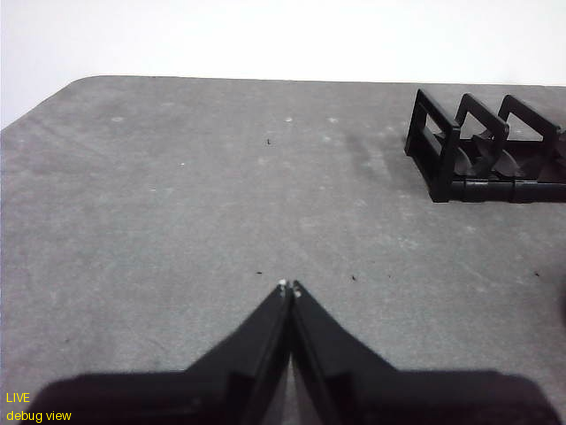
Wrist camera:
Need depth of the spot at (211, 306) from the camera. 28.2 cm
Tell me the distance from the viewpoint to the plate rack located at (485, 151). 42.6 cm
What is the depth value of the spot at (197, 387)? 5.5 cm
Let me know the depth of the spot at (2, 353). 24.7 cm
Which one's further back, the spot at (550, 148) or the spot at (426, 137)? the spot at (426, 137)
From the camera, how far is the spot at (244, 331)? 9.5 cm
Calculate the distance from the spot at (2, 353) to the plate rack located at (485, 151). 45.0 cm
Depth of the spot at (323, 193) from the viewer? 41.2 cm
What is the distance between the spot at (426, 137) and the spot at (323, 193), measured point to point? 13.9 cm
